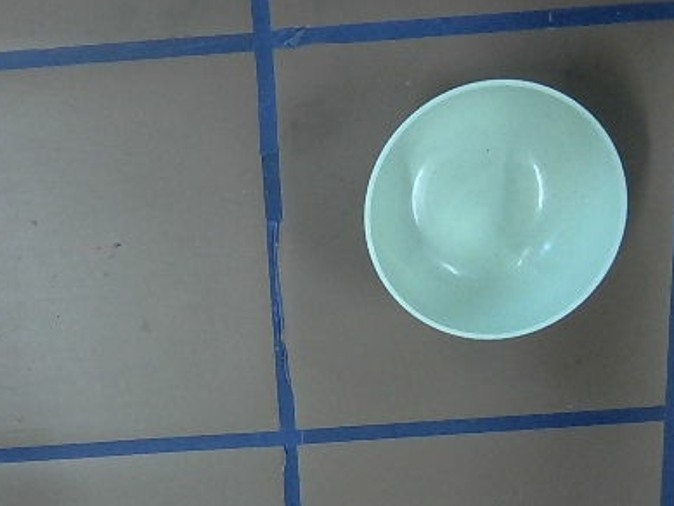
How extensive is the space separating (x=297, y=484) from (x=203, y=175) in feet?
0.67

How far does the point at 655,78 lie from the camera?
46.5cm

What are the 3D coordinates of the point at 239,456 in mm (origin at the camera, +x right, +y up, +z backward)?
(-61, -128, -504)

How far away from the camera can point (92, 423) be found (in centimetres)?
49.3

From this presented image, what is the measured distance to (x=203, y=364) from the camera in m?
0.49

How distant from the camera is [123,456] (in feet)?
1.64

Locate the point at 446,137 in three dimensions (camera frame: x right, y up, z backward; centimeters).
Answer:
(6.1, 6.5, -45.8)

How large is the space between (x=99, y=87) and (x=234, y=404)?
206 millimetres

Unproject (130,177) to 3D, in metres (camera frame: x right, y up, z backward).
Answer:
(-0.119, 0.044, -0.460)

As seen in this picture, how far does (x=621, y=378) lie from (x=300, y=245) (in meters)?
0.21

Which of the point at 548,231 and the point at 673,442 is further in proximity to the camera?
the point at 673,442

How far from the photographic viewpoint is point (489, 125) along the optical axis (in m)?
0.46

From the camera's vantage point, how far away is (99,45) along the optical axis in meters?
0.44

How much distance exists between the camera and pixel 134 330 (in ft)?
1.58

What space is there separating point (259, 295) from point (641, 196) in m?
0.23

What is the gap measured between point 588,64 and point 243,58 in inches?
7.59

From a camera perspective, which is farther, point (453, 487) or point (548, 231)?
point (453, 487)

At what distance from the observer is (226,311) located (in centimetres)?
48.2

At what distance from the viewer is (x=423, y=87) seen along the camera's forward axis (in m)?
0.46

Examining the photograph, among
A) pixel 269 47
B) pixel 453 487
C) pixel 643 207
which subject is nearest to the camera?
pixel 269 47

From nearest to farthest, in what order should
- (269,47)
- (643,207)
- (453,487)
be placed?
(269,47), (643,207), (453,487)

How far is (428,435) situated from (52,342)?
23.9 cm

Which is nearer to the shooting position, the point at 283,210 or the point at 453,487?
the point at 283,210
